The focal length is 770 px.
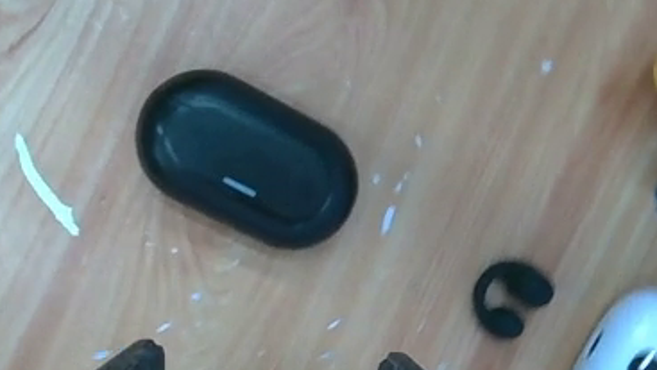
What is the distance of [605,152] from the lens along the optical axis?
0.260 meters

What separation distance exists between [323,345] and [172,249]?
2.28 inches

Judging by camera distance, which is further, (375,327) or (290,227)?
(375,327)

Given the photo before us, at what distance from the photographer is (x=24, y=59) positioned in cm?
22.8

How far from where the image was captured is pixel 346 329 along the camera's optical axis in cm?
24.9

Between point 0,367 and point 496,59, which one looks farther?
point 496,59

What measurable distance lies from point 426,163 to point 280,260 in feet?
0.185

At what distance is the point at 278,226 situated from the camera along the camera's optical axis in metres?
0.221

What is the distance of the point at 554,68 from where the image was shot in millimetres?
256

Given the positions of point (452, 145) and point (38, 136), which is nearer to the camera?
point (38, 136)

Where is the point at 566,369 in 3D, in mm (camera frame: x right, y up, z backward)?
(82, -64, -263)

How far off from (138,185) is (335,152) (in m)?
0.062

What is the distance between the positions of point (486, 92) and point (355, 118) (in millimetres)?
43

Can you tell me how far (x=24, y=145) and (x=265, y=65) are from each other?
7.7 centimetres

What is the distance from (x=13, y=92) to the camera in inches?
8.96

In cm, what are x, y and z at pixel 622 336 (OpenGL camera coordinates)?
(9.3, -4.9, -24.4)

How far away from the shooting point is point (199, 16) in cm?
23.6

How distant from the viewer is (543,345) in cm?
26.1

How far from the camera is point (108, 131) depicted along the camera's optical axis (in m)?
0.233

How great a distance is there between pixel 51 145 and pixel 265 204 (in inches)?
2.71

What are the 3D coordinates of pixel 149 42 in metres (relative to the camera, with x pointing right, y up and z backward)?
(-0.054, 0.042, -0.234)
